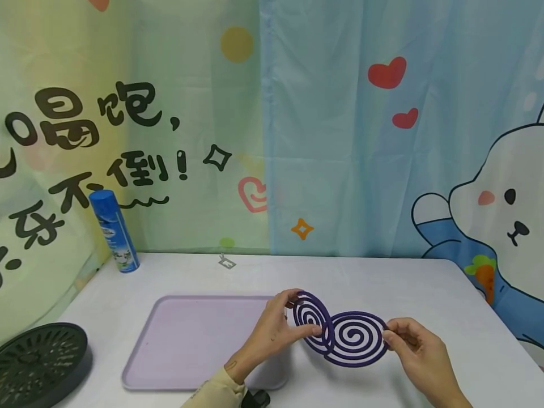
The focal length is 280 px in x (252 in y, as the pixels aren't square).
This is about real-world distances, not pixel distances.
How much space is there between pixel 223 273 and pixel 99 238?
13.00 inches

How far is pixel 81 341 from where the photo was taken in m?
0.522

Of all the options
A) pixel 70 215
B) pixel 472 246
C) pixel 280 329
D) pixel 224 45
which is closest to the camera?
pixel 280 329

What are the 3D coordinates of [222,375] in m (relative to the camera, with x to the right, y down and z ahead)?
(-0.071, 0.275, 0.404)

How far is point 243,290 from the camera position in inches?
27.05

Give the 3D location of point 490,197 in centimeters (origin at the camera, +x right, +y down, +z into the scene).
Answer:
(51.0, -1.6, 64.1)

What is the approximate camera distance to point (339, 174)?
0.674m

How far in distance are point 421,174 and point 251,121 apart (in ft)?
1.446

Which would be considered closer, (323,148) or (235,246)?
(323,148)

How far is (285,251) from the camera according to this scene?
2.697ft

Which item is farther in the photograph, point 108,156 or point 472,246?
point 472,246

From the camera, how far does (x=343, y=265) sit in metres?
0.753

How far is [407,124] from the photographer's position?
622 millimetres

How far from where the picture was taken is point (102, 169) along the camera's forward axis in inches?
25.49

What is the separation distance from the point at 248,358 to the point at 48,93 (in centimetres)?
60.9

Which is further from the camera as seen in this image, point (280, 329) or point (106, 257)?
point (106, 257)

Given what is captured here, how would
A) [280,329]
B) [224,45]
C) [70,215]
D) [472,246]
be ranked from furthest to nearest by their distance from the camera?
[472,246]
[70,215]
[224,45]
[280,329]

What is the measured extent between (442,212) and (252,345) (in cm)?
59.1

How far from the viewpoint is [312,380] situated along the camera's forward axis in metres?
0.506

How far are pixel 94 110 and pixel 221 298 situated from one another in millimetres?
515

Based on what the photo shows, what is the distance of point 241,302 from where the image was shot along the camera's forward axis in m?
0.656

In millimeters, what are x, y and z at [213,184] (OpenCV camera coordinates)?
(-151, -57, 728)

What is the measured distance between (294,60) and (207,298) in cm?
59.9
